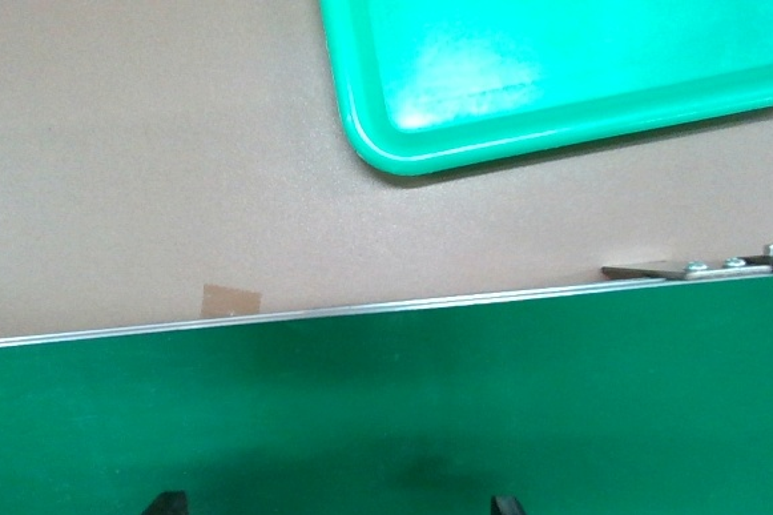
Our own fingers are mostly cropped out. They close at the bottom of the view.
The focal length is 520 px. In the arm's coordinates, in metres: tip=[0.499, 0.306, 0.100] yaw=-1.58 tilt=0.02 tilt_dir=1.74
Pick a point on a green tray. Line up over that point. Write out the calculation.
Green tray: pixel (449, 83)
Going straight down, the gripper lands at: (350, 463)
Gap right in the image: about 0.047 m
Gap up in the image: about 0.161 m
Image right, in the arm's axes = (cos(yaw), sin(yaw)) = (cos(-1.58), sin(-1.58)) = (-0.009, -1.000)
Image up, in the arm's axes = (-sin(yaw), cos(yaw)) = (1.000, -0.009)
Move = gap right * image right + gap up * image up = 0.047 * (-0.009, -1.000) + 0.161 * (1.000, -0.009) = (0.161, -0.048) m
Target = tip + move = (0.499, 0.306) + (0.161, -0.048) = (0.660, 0.258) m
Distance to move = sqrt(0.161^2 + (-0.048)^2) = 0.168 m
Lined up to begin with (within 0.02 m)? 0.168 >= 0.02, so no
